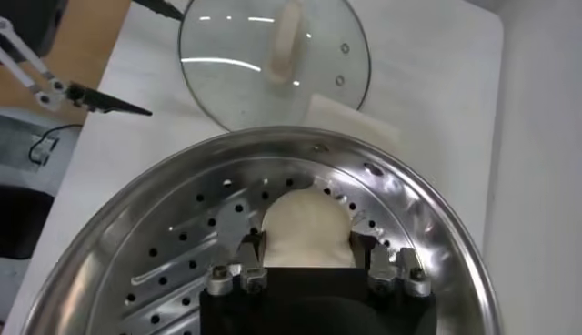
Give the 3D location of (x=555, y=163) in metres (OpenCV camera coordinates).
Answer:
(0.353, -0.007, 0.399)

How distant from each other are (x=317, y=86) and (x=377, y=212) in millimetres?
241

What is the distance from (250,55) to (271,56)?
0.210 feet

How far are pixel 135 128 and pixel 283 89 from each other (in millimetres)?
203

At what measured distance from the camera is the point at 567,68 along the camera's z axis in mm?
417

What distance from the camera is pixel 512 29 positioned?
0.53m

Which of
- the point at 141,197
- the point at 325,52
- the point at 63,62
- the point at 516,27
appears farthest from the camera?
the point at 63,62

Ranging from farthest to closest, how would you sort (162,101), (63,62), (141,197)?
1. (63,62)
2. (162,101)
3. (141,197)

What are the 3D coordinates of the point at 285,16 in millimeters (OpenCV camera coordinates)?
(-12, -187, 367)

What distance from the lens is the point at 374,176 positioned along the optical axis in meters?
0.23

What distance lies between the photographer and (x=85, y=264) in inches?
6.63

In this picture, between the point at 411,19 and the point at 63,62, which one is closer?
the point at 411,19

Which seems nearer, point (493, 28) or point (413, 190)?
point (413, 190)

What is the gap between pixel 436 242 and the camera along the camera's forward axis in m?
0.22

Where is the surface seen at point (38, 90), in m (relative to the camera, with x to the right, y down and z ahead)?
(-0.187, -0.057, 0.215)

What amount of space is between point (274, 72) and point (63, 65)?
3.566 feet

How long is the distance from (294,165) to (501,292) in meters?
0.40

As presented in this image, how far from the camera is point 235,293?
142 millimetres

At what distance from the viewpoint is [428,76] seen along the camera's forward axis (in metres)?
0.49

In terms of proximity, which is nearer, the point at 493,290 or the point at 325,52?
the point at 493,290

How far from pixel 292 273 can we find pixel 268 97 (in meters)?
0.31

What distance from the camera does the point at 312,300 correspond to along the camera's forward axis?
134mm

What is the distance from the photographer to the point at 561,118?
0.41 meters
